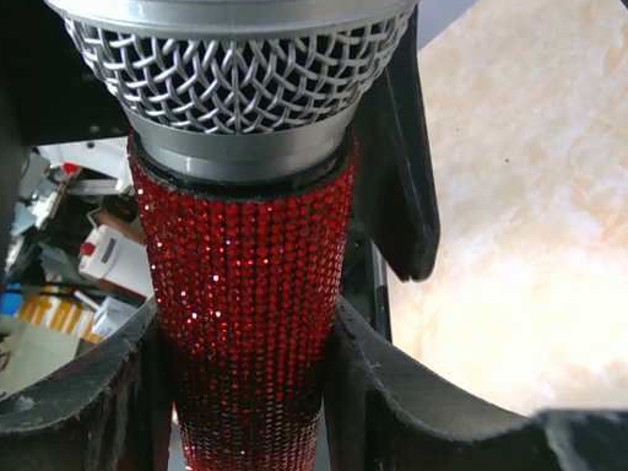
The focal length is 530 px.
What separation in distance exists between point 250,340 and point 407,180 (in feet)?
0.135

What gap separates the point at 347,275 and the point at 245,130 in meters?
0.507

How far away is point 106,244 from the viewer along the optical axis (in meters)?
0.845

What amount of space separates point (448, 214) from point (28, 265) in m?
3.029

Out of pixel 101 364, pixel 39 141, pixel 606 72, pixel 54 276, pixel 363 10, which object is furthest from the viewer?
pixel 54 276

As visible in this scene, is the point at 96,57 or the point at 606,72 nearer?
the point at 96,57

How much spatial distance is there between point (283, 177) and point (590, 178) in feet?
1.302

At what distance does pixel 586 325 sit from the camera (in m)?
0.366

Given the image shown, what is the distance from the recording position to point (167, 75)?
61mm

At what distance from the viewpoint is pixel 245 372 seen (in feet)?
0.306

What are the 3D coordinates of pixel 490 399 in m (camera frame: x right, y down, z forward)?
(0.126, 0.118, 0.395)

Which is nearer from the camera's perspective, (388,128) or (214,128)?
(214,128)

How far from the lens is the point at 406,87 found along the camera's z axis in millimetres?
103

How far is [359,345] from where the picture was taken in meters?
0.101

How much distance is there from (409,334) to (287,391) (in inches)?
16.39

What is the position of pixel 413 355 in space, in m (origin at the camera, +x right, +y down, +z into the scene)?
(0.085, 0.103, 0.467)

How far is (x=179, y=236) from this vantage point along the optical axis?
8.0 centimetres

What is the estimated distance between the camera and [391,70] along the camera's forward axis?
3.99 inches

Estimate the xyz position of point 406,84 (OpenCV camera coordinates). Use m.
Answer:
(0.017, -0.029, 0.103)

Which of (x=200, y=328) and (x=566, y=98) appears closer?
(x=200, y=328)

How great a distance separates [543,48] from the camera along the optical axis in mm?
509

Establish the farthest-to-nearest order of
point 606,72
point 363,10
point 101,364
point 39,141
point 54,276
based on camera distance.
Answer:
point 54,276
point 606,72
point 39,141
point 101,364
point 363,10

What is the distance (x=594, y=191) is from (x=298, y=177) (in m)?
0.387
